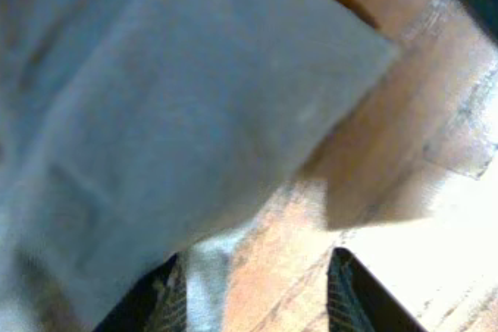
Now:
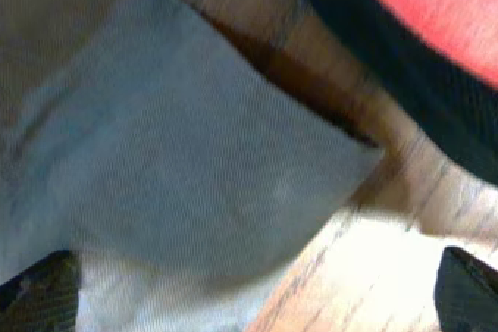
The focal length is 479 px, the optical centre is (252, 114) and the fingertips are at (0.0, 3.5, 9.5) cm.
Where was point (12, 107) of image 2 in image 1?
[16, 25]
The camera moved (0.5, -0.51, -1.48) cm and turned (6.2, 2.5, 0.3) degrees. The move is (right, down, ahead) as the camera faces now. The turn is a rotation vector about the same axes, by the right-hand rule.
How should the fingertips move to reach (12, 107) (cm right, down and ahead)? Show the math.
Same point in image 1: (16, 25)
Lens distortion: small
Corrected for the turn = (16, 25) rotated by (-6.2, -2.5, -0.3) degrees = (-7, 78)
Parallax in y = 78 - 107 = -29 px
Pixels from centre = 78 - 114 = -36 px
Depth = (focal length · move down - pixels from centre · move ahead) / parallax = (479 · (-0.51) - (-36) · (-1.48)) / (-29) = (-244.29 - 53.28) / (-29) = -297.57 / (-29) = 10.3 cm
Right of the camera = (x - centre x) · depth / focal length = (12 - 252) · 10.3 / 479 = -5.2 cm
Down from the camera = (y - centre y) · depth / focal length = (107 - 114) · 10.3 / 479 = -0.2 cm
Offset = (right, down, depth) - fingertips = (-5.2, -0.2, 10.3) - (0.0, 3.5, 9.5) = (-5.2, -3.7, 0.8) cm
If I closed now, would that point be between the fingertips? no
